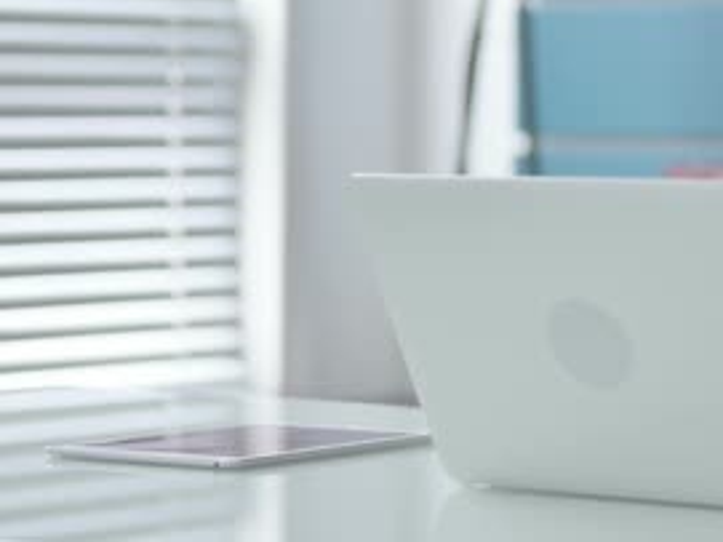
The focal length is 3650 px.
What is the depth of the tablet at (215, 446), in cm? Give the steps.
Endpoints: (52, 446), (415, 446)
Actual size ≈ 25.1 cm
Apparent size = 415 - 52 = 363 px
Distance = focal length · actual size / apparent size = 3650 · 25.1 / 363 = 252.4 cm
